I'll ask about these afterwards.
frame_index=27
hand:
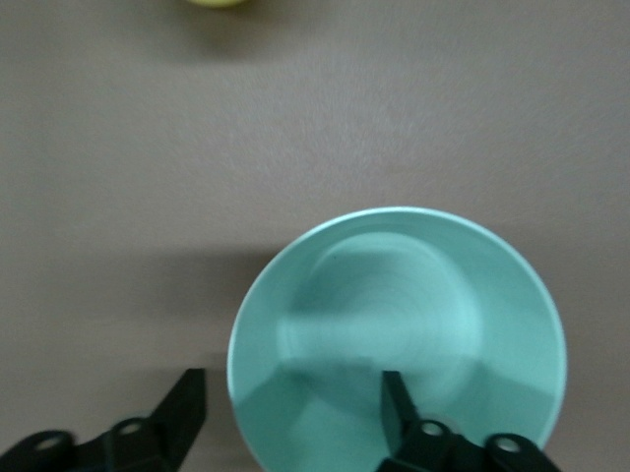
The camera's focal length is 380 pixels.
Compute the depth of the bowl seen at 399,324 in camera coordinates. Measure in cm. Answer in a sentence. The camera is separated from the bowl seen at 399,324 by 16.8 centimetres.
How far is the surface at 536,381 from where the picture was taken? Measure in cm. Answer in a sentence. In camera coordinates, the surface at 536,381 has a depth of 13.6 centimetres.
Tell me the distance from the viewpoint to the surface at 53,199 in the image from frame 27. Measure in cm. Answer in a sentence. The depth of the surface at 53,199 in the image from frame 27 is 17.0 centimetres.
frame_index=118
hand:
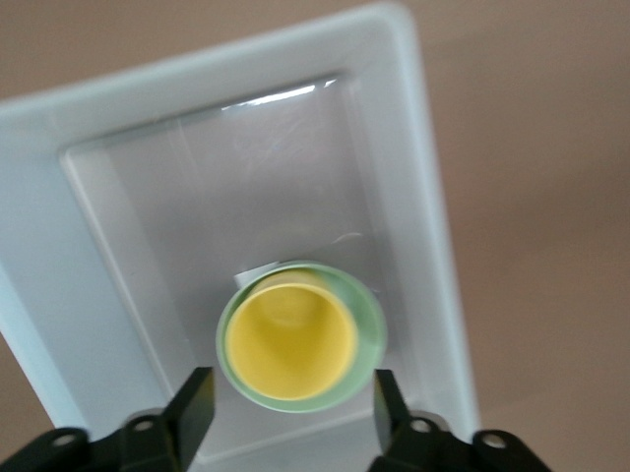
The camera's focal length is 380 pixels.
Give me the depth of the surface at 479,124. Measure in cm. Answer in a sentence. Measured from the camera, the surface at 479,124 is 29.4 centimetres away.
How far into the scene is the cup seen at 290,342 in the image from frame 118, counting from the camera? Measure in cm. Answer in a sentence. From the lens, the cup seen at 290,342 in the image from frame 118 is about 29.0 centimetres away.
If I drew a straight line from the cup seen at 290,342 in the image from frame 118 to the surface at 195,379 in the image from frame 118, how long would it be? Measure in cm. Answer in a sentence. The 3D distance between the cup seen at 290,342 in the image from frame 118 and the surface at 195,379 in the image from frame 118 comes to 15.2 centimetres.
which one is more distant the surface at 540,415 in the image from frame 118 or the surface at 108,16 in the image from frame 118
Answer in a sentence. Of the two, the surface at 540,415 in the image from frame 118 and the surface at 108,16 in the image from frame 118, the farther is the surface at 540,415 in the image from frame 118.
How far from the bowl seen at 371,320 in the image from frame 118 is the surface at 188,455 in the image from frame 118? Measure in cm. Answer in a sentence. A string stretched from the surface at 188,455 in the image from frame 118 to the bowl seen at 371,320 in the image from frame 118 would measure 17.5 centimetres.
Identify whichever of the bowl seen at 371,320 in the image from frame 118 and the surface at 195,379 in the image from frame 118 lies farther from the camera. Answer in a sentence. Measured from the camera, the farther of the bowl seen at 371,320 in the image from frame 118 and the surface at 195,379 in the image from frame 118 is the bowl seen at 371,320 in the image from frame 118.
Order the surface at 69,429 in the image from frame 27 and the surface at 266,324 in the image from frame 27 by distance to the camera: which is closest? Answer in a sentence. When the surface at 69,429 in the image from frame 27 and the surface at 266,324 in the image from frame 27 are compared by distance to the camera, the closer is the surface at 266,324 in the image from frame 27.
